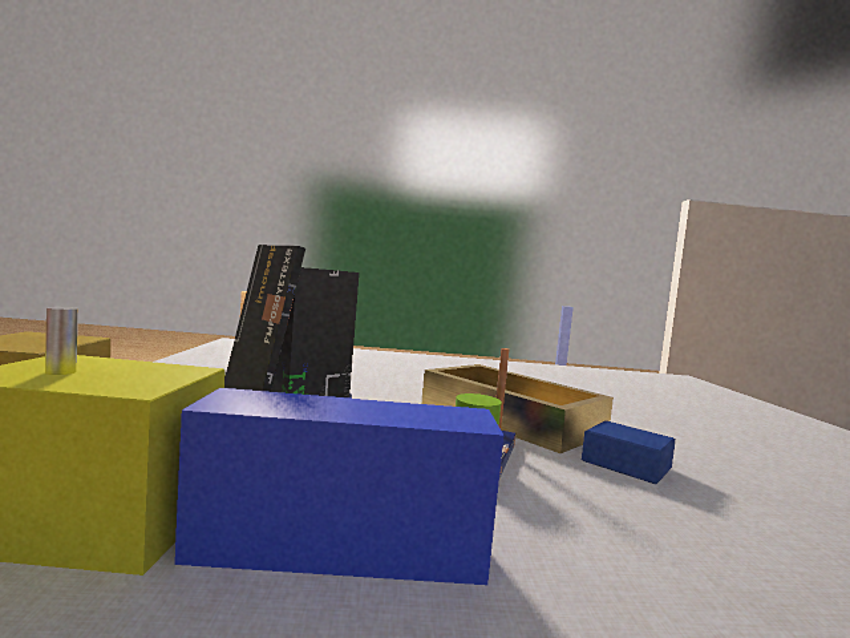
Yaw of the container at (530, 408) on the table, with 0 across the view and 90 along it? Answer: ~45 deg
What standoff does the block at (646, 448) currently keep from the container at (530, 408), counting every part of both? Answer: ~13 mm
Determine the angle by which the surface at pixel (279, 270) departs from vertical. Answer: ~11 deg
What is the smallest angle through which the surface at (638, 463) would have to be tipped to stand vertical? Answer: ~0 deg
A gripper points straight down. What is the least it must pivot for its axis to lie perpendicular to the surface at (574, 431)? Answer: ~90 deg
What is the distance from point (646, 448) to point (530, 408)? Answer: ~92 mm
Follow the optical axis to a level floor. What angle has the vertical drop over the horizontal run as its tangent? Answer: ~5 deg
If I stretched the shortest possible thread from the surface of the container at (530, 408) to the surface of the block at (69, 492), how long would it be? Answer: ~238 mm
